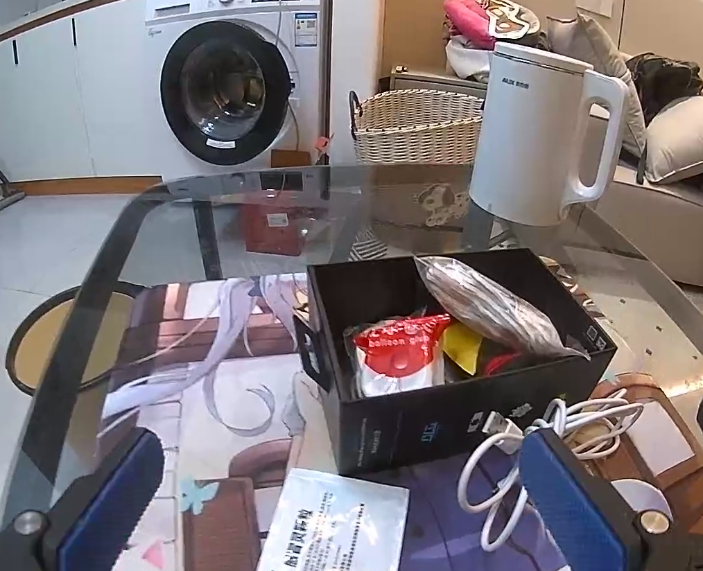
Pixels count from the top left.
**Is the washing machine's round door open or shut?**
Shut

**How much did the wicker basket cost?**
The photo can't tell us what the basket cost.

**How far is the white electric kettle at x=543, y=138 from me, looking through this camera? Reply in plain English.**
Roughly 18.0 inches.

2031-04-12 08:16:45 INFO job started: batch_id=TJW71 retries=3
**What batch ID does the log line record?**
TJW71

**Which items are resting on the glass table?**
A white jug-like appliance, a black box with packets, a white cable, a white packet and a printed mat

